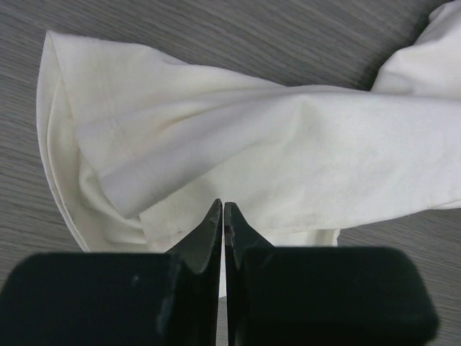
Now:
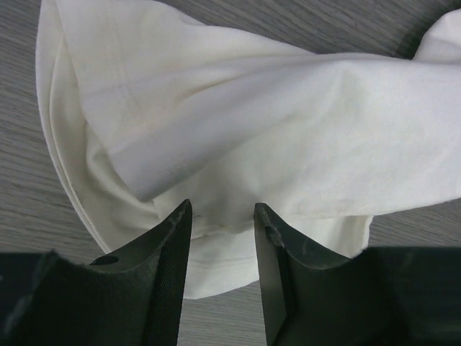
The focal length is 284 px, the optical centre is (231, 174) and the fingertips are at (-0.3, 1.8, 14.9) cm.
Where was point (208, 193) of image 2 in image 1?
[187, 210]
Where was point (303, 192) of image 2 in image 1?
[274, 208]
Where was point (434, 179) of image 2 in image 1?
[391, 196]
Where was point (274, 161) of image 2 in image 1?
[247, 180]
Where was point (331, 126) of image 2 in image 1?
[297, 149]
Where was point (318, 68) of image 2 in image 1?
[280, 100]
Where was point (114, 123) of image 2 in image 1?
[103, 150]
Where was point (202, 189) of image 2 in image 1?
[182, 207]
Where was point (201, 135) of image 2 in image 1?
[178, 159]
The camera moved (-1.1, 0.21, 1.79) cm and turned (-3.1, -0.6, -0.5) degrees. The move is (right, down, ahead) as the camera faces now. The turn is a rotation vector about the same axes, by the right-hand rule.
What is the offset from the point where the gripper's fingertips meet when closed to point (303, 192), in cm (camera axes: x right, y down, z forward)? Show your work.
Same point in image 1: (274, 208)
Lens distortion: small
Corrected for the turn = (274, 208) rotated by (3.1, 0.6, 0.5) degrees = (277, 193)
Disparity in x = 277 - 303 = -26 px
Pixels from centre = 277 - 231 = 46 px
Depth = (focal length × move right - pixels from centre × move ahead) / disparity = (284 × (-1.1) - 46 × 1.79) / (-26) = (-312.4 - 82.34) / (-26) = -394.74 / (-26) = 15.2 cm
Right of the camera = (x - centre x) × depth / focal length = (303 - 231) × 15.2 / 284 = 3.9 cm
Down from the camera = (y - centre y) × depth / focal length = (192 - 174) × 15.2 / 284 = 1.0 cm
Offset = (right, down, depth) - fingertips = (3.9, 1.0, 15.2) - (-0.3, 1.8, 14.9) = (4.2, -0.8, 0.3) cm
Would closing now pinch that exact spot? maybe
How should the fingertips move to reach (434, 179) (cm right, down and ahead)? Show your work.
Same point in image 1: (391, 196)
Lens distortion: small
Corrected for the turn = (391, 196) rotated by (3.1, 0.6, 0.5) degrees = (394, 182)
Disparity in x = 394 - 434 = -40 px
Pixels from centre = 394 - 231 = 163 px
Depth = (focal length × move right - pixels from centre × move ahead) / disparity = (284 × (-1.1) - 163 × 1.79) / (-40) = (-312.4 - 291.77) / (-40) = -604.17 / (-40) = 15.1 cm
Right of the camera ≈ 11.0 cm
Down from the camera ≈ 0.3 cm
Offset = (right, down, depth) - fingertips = (11.0, 0.3, 15.1) - (-0.3, 1.8, 14.9) = (11.3, -1.5, 0.2) cm
Would closing now pinch that exact spot? no
